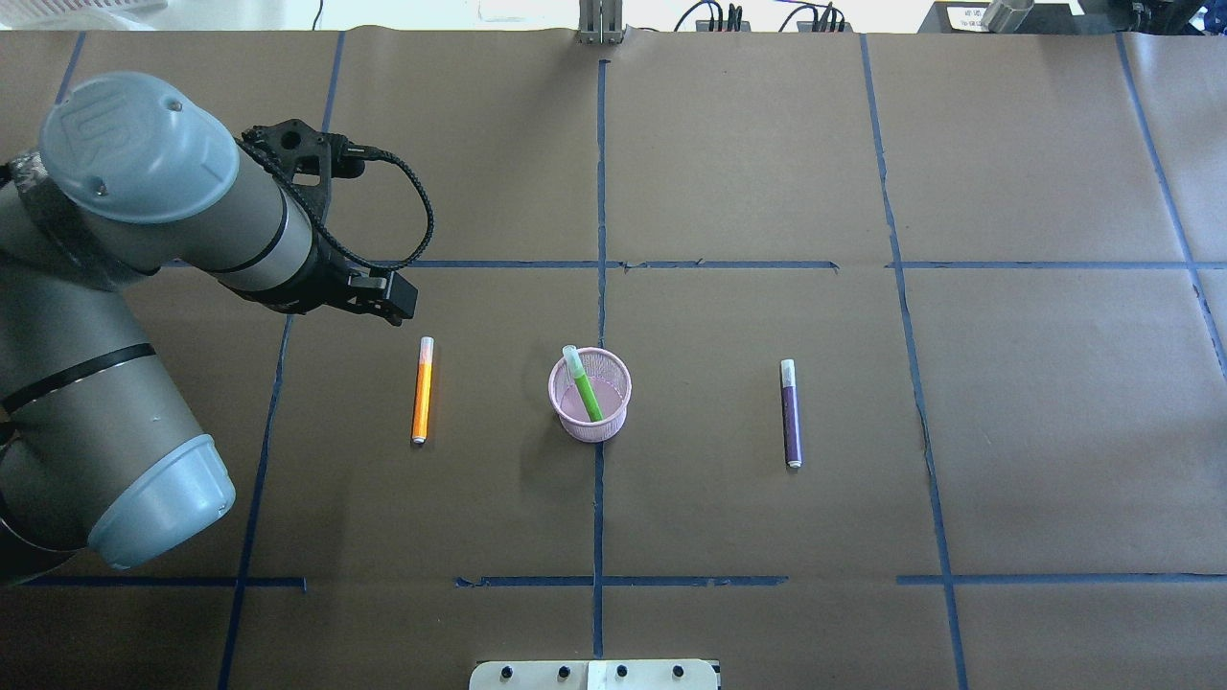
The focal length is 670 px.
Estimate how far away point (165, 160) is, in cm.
33.0
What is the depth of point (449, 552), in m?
0.77
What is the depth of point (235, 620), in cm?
73.7
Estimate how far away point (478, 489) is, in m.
0.79
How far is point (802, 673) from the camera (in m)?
0.73
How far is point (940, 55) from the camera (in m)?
1.03
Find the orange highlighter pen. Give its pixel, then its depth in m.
(420, 427), 0.809 m
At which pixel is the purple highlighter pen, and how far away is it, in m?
(788, 372), 0.840 m
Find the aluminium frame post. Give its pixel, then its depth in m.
(600, 21), 0.993 m
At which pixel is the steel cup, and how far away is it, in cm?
(1001, 16), 107.5 cm
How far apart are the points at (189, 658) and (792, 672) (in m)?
0.65
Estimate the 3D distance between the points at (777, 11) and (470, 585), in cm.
106.2
